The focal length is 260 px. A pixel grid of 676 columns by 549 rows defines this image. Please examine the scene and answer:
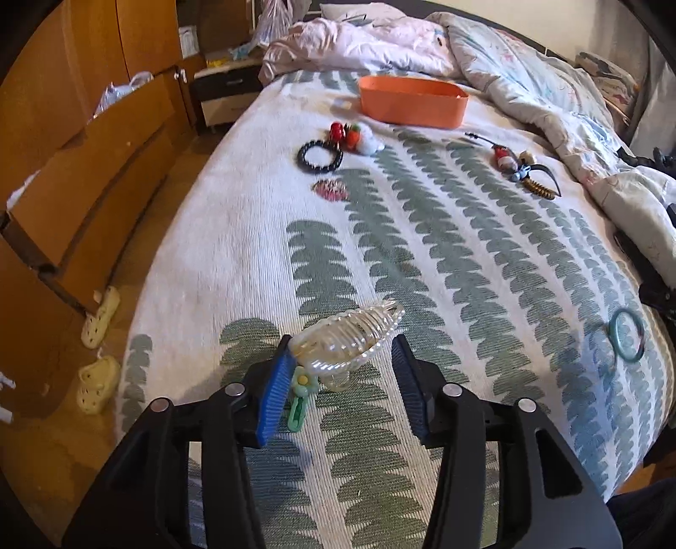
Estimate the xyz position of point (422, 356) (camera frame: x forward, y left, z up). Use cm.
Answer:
(17.0, -5.8, -5.6)

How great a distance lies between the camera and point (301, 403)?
0.134 meters

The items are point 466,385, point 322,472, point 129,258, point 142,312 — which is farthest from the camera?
point 129,258

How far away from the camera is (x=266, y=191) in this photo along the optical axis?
0.264 m

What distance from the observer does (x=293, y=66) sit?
679 millimetres

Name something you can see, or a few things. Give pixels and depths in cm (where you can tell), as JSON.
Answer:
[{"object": "clear ribbed shell-shaped clip", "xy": [347, 338]}, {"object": "black bead bracelet", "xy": [320, 156]}, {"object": "green flower clip", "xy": [298, 401], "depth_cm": 13.3}, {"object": "orange bin", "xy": [412, 104], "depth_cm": 34.9}]

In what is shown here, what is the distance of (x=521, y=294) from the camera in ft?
0.636

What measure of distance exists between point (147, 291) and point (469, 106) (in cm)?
75.5

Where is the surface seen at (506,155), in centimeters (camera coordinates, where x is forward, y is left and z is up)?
(30.5, -25.3, 18.1)

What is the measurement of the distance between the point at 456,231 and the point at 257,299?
0.644 feet

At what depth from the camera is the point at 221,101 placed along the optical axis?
111.6 centimetres

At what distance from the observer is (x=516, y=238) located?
0.230 metres

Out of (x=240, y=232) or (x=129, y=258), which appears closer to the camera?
(x=240, y=232)

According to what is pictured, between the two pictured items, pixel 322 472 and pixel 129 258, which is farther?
pixel 129 258

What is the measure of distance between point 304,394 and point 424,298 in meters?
0.118

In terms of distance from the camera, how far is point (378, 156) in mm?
327

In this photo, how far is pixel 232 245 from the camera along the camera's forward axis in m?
0.221

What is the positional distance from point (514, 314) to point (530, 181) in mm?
233
